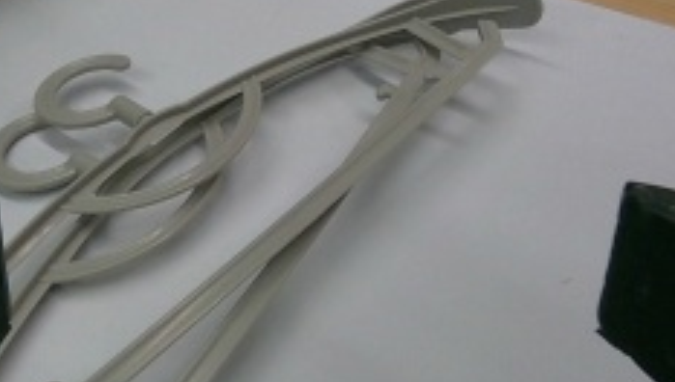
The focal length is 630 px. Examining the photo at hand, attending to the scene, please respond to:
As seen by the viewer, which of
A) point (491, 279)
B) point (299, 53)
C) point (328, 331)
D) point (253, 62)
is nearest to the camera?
point (328, 331)

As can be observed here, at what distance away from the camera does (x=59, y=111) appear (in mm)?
315

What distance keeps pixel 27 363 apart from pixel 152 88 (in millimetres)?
175

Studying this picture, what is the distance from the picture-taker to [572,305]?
0.268 metres

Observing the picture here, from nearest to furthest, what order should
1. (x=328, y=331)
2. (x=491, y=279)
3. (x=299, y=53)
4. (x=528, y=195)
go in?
(x=328, y=331), (x=491, y=279), (x=528, y=195), (x=299, y=53)

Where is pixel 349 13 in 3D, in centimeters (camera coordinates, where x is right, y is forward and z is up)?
(0.6, 41.2, 11.6)

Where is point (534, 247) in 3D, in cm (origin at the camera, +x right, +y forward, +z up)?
(8.3, 28.8, -2.4)

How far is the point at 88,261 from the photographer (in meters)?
0.258

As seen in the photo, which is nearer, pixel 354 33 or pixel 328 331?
pixel 328 331

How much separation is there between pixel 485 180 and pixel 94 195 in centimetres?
18.3

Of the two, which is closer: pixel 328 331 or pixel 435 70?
pixel 328 331

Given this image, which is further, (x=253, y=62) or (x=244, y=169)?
(x=253, y=62)

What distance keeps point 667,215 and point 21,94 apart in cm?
34.9

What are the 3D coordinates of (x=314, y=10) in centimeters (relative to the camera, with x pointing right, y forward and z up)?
(-1.6, 41.3, 12.0)

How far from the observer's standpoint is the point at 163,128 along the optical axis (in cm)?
30.3

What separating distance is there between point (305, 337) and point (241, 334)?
29 mm

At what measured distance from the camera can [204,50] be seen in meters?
0.380

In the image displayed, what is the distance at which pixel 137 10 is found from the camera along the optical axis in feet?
1.346

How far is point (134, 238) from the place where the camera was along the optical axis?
27.8 centimetres

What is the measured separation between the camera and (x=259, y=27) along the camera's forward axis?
0.398 m

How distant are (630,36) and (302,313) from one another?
27.6 centimetres

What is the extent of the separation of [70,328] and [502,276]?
17.9 cm

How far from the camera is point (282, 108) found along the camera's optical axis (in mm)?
345
